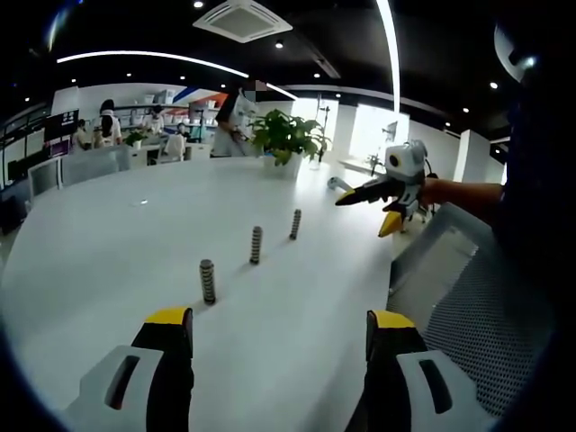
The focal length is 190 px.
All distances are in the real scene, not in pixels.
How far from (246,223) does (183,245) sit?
147mm

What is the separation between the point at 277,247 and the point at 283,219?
0.125 m

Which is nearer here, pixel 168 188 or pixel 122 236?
pixel 122 236

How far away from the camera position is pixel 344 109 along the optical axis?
4.568 m

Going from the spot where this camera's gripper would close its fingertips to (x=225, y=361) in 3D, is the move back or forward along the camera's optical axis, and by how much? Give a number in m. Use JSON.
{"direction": "forward", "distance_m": 0.020}

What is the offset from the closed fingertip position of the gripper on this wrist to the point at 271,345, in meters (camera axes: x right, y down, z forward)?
(-0.016, 0.062, 0.046)

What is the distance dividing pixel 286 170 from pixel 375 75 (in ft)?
14.510

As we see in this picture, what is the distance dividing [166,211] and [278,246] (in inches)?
11.07

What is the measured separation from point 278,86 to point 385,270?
631.7 centimetres

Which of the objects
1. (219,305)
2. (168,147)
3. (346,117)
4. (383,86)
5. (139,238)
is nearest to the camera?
(219,305)

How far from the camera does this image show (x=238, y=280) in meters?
0.241

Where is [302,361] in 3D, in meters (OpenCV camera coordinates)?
(0.018, 0.132, 0.147)

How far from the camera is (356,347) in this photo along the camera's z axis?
163 millimetres

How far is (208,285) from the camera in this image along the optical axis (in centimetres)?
19.0

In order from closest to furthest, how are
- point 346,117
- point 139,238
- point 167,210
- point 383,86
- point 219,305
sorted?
point 219,305 < point 139,238 < point 167,210 < point 383,86 < point 346,117

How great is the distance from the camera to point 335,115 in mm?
4759

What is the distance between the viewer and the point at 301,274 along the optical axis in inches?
10.81

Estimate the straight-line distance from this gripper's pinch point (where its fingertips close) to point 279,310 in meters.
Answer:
0.101

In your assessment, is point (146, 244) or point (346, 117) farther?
point (346, 117)

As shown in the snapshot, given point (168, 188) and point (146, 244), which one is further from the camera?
point (168, 188)

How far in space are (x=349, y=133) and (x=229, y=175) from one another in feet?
16.176

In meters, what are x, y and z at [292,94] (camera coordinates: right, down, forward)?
(0.302, -4.156, 5.192)

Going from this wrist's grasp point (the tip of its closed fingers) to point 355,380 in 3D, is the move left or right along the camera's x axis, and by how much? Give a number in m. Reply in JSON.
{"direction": "right", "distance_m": 0.065}

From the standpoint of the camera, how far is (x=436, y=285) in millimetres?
197

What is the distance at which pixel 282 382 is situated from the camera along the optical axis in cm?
12.4

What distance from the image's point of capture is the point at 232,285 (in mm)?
231

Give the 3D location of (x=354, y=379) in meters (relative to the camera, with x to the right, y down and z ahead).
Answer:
(0.067, 0.149, 0.127)
